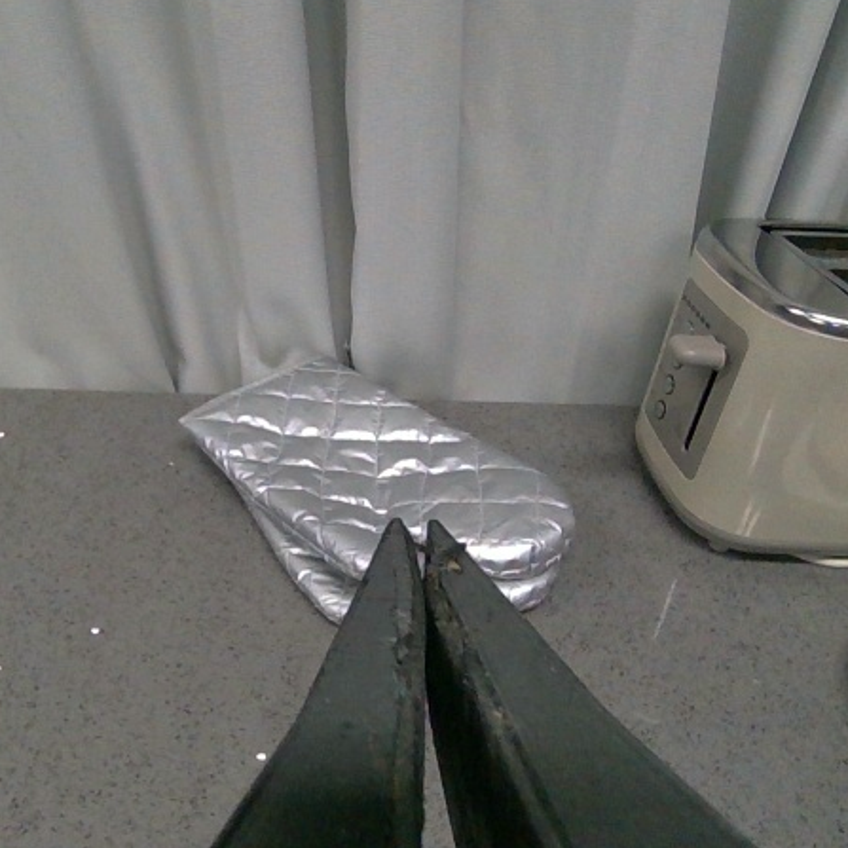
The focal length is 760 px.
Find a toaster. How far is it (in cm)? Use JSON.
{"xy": [790, 418], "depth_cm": 44.1}
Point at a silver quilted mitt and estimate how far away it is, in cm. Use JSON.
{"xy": [325, 456], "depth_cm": 54.5}
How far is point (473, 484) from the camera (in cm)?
50.3
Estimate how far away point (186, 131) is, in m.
0.560
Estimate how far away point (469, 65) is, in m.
0.525
